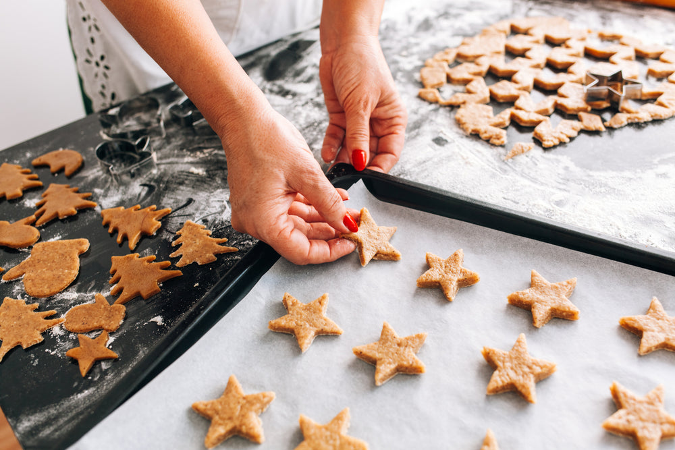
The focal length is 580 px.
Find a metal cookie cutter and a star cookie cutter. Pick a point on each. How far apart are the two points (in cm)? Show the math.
Metal cookie cutter: at (126, 158), depth ≈ 58.9 cm
Star cookie cutter: at (611, 88), depth ≈ 65.0 cm
Offset in the image plane ≈ 52.4 cm
Depth offset = 65.0 - 58.9 = 6.1 cm
Total distance = √(offset in the image plane² + depth offset²) = √(52.4² + 6.1²) = 52.8 cm
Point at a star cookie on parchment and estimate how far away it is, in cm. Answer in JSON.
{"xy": [305, 320], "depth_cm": 44.1}
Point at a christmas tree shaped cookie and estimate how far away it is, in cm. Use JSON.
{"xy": [198, 245], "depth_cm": 50.5}
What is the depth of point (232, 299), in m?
0.46
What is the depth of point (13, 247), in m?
0.52
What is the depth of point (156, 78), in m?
0.73
